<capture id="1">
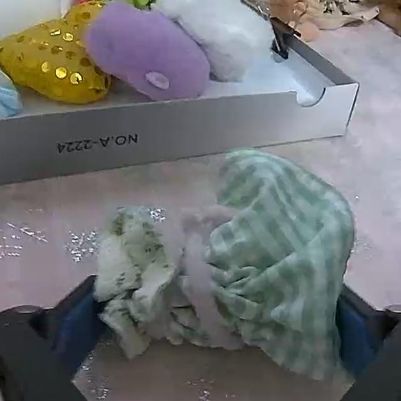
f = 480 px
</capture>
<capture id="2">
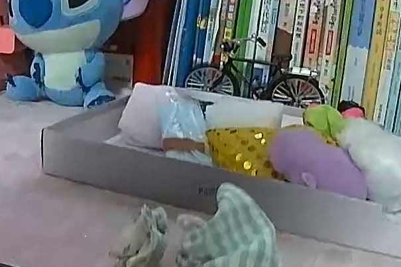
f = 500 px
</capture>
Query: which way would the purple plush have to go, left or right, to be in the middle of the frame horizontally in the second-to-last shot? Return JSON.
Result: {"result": "right"}
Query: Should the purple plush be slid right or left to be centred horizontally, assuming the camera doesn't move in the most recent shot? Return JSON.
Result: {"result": "left"}
